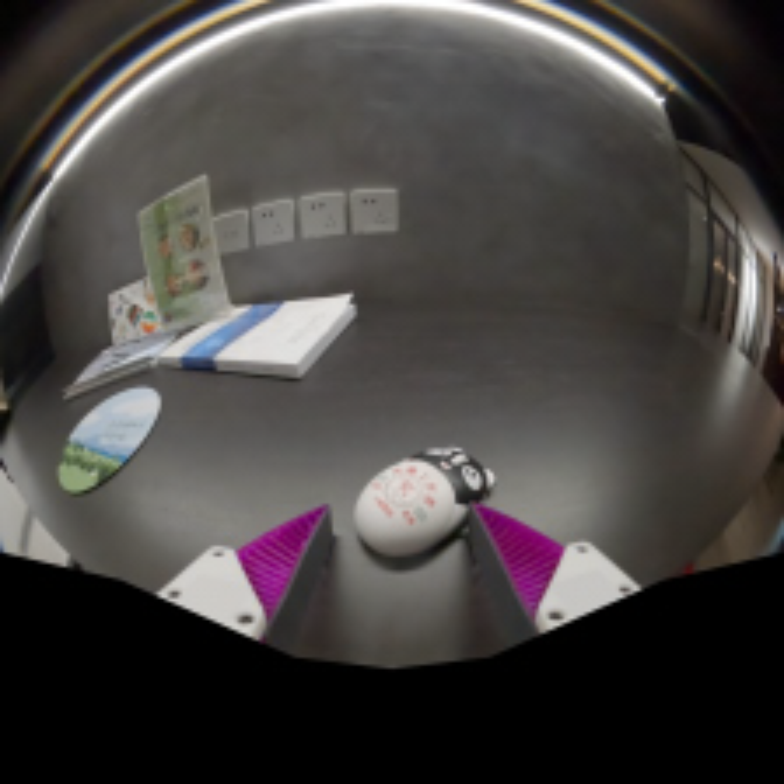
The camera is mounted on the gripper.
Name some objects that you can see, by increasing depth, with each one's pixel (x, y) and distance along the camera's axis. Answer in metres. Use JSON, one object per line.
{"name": "white panda figurine", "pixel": [414, 505], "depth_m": 0.159}
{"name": "white book", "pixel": [278, 341], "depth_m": 0.407}
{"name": "thin booklet", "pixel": [180, 253], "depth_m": 0.461}
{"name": "white wall socket", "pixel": [232, 229], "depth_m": 0.510}
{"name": "white wall socket", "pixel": [274, 222], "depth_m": 0.514}
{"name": "white wall socket", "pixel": [320, 215], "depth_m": 0.515}
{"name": "white wall socket", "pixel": [372, 211], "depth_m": 0.516}

